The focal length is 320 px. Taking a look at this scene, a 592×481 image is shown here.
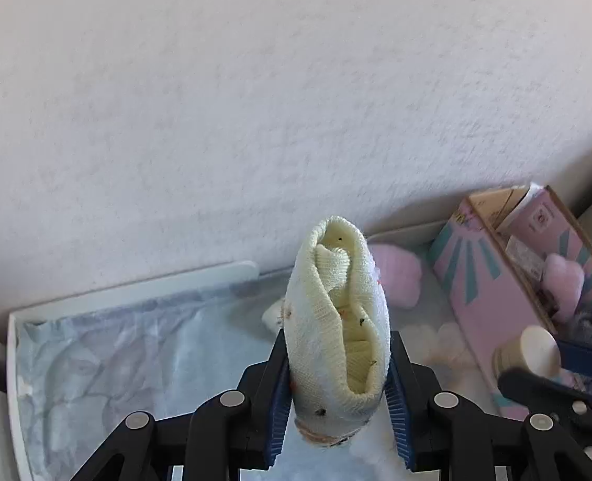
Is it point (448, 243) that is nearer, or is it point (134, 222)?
point (134, 222)

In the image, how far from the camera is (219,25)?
0.443 feet

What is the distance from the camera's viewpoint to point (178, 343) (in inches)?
11.99

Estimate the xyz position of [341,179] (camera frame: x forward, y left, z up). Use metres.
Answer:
(0.266, -0.037, 0.051)

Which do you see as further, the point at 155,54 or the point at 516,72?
the point at 516,72

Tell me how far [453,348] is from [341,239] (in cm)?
30.0

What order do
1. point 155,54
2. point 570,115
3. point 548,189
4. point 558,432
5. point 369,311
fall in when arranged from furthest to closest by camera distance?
point 548,189 → point 570,115 → point 155,54 → point 369,311 → point 558,432

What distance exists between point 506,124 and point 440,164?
0.275ft

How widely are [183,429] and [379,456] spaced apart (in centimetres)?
25.9

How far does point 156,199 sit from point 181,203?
2.1cm

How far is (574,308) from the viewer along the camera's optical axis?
28.7 centimetres

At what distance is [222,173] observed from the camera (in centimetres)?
22.4

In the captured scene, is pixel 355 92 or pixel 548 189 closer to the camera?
pixel 355 92

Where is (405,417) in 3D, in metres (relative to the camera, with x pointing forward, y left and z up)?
(0.071, -0.027, -0.046)

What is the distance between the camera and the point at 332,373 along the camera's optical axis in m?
0.085

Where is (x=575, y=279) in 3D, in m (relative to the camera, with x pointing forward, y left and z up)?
(0.288, -0.345, -0.042)

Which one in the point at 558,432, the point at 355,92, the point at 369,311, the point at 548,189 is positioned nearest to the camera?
the point at 558,432

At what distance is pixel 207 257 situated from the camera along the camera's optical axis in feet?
0.977

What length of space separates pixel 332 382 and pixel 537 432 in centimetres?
5.8

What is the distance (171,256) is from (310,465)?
22.9cm

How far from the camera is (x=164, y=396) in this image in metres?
0.271

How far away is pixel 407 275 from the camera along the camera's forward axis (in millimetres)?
325

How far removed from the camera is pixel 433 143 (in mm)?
256
